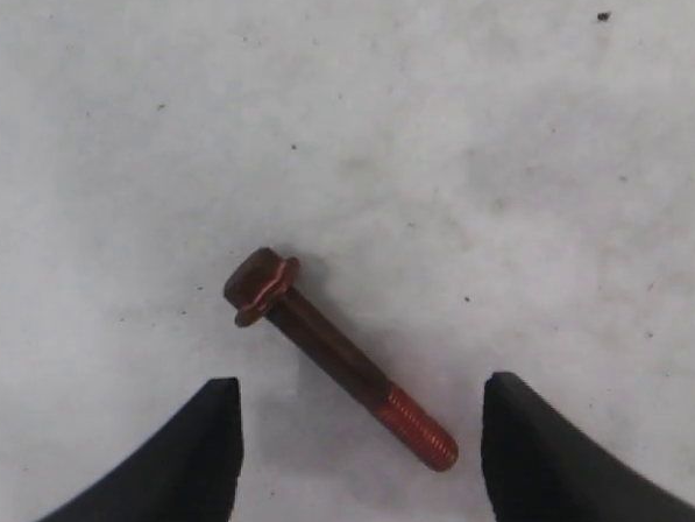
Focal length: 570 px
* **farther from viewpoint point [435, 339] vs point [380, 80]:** point [435, 339]
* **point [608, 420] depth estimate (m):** 0.163
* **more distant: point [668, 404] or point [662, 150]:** point [668, 404]
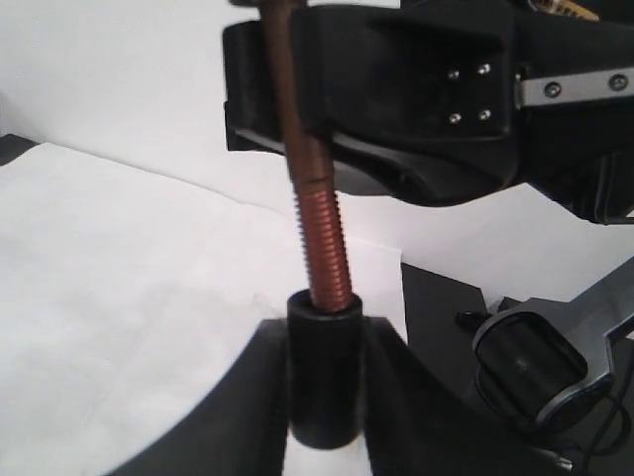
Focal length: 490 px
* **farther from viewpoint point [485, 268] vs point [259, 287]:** point [485, 268]
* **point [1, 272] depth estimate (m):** 0.530
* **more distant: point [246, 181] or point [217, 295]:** point [246, 181]
